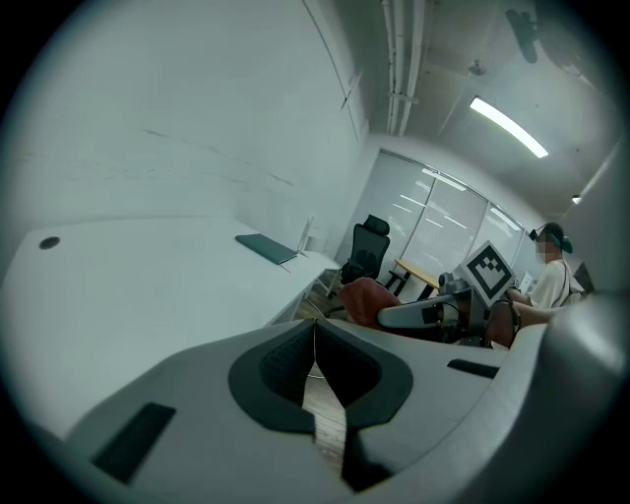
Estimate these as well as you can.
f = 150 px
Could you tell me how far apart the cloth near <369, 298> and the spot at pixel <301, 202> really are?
1368 millimeters.

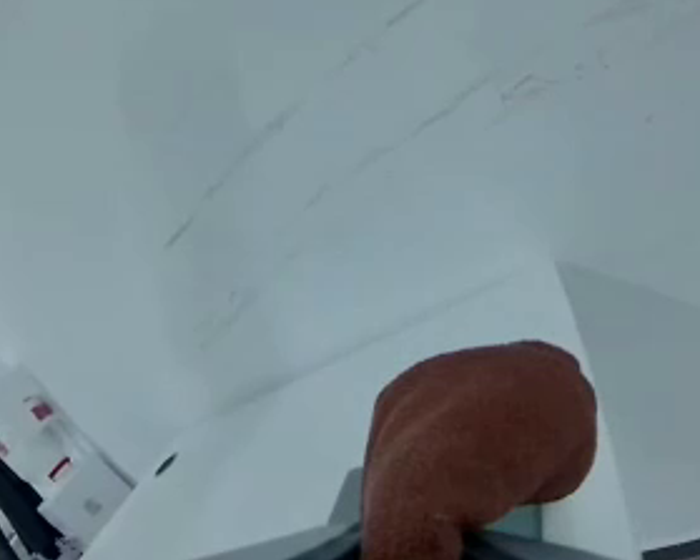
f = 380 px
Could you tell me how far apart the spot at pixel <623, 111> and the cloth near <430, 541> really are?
435 millimeters.

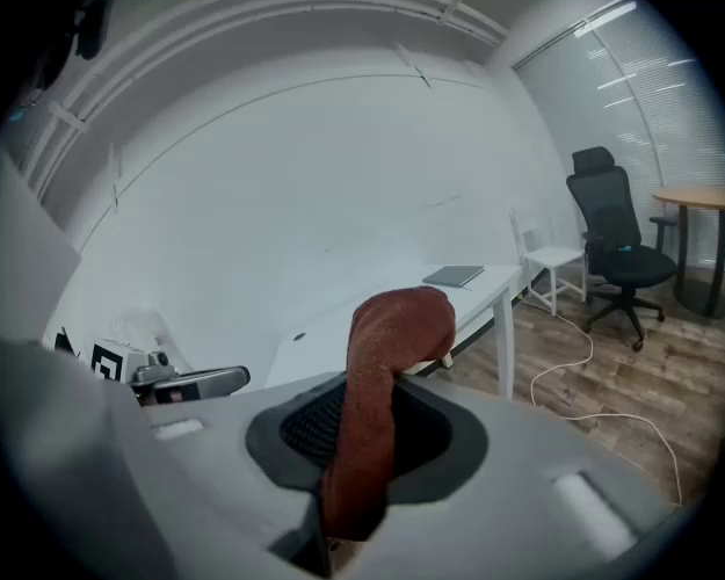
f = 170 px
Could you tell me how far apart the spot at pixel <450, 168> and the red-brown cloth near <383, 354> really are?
1440 millimeters.

